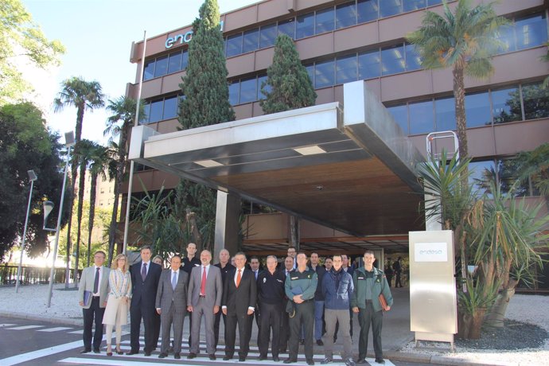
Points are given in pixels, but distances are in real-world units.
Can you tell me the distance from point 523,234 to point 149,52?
88.1 feet

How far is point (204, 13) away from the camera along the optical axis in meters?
22.6

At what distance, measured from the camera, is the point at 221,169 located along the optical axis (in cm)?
1066

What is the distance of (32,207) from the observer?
29094 mm

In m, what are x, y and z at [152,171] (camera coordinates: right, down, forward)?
(-7.68, -0.73, 27.59)

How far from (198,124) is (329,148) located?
41.9ft

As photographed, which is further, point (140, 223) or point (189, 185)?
point (189, 185)

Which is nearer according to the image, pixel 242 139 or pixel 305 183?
pixel 242 139

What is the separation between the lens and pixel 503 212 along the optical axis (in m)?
8.73

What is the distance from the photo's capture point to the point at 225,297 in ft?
24.7

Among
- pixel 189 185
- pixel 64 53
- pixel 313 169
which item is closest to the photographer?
pixel 313 169

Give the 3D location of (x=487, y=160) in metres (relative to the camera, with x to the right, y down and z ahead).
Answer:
(9.50, -1.01, 19.59)

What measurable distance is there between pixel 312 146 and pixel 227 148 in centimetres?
175

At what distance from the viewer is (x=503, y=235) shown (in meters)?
8.67

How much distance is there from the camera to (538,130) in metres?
18.8

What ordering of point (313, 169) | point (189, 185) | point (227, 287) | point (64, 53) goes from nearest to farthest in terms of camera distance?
point (227, 287)
point (313, 169)
point (189, 185)
point (64, 53)

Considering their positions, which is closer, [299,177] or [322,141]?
[322,141]

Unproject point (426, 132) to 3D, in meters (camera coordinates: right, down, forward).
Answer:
(7.22, -2.39, 20.78)

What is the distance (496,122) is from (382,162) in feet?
41.8

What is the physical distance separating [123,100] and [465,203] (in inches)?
815

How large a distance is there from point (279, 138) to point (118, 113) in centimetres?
1927

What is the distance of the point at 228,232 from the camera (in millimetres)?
12234

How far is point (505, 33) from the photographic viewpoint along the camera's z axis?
20109mm
